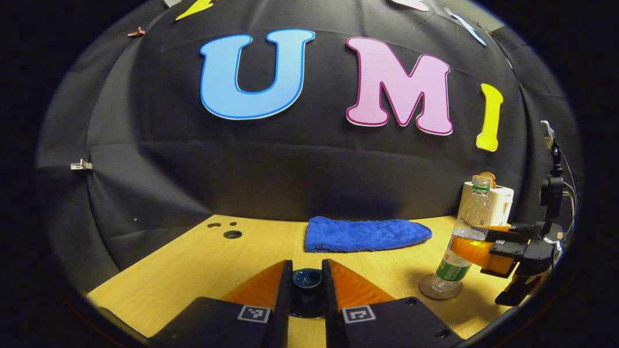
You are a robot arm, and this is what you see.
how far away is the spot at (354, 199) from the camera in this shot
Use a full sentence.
Measured from the camera, the spot at (354, 199) is 50.6 cm away.
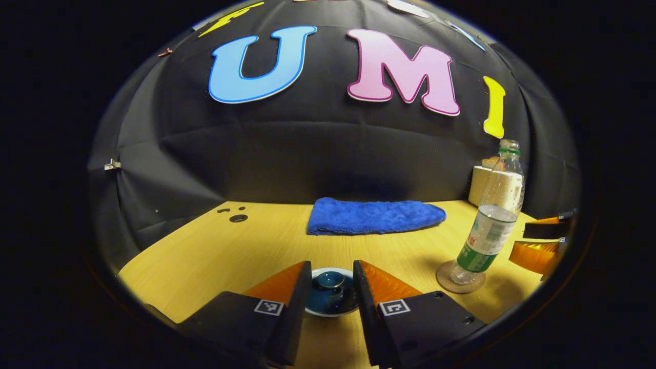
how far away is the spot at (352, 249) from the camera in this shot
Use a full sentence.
Measured from the camera, the spot at (352, 249) is 27.6 cm away.
